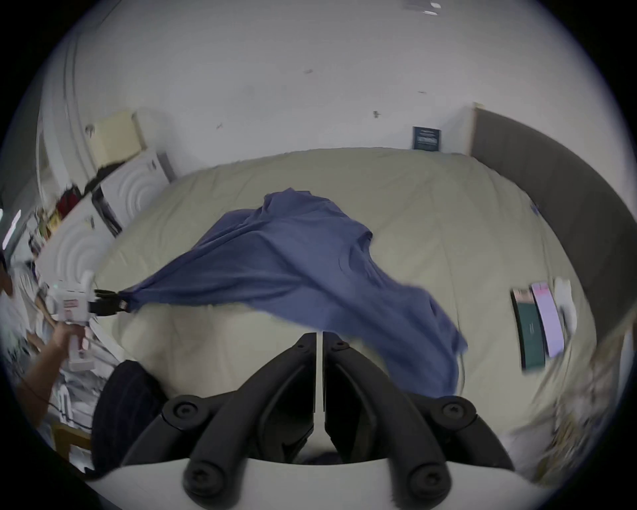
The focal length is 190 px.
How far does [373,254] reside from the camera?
14.08 inches

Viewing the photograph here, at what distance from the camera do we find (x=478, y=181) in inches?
20.12

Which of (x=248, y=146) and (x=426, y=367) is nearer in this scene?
(x=426, y=367)

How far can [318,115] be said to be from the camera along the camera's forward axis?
2.877 ft

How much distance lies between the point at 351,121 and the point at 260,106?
21.38 inches

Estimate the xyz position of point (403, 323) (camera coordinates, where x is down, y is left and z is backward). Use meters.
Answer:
(0.098, -0.121, -0.241)

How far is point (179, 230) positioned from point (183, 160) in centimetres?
109.2

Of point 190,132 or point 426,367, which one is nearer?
point 426,367

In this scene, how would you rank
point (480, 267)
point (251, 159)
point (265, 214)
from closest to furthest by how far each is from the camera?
1. point (480, 267)
2. point (265, 214)
3. point (251, 159)

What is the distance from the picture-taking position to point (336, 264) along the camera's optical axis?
333mm

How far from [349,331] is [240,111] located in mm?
1281

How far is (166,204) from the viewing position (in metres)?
0.75

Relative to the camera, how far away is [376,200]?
485 millimetres

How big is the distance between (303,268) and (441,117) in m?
1.17

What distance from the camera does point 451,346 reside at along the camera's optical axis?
208 mm

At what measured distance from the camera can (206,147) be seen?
105.7 cm

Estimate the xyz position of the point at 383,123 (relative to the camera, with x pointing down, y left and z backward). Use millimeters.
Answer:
(-746, -363, -855)

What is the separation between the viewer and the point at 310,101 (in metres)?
0.82

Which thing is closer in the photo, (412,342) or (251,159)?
(412,342)

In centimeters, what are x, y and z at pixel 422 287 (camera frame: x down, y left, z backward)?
(5.6, -17.9, -29.1)

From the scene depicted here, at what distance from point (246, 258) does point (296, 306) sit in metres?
0.16

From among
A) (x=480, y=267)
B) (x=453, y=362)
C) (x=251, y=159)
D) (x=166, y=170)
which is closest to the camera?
(x=453, y=362)

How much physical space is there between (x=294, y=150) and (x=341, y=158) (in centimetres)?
43.2
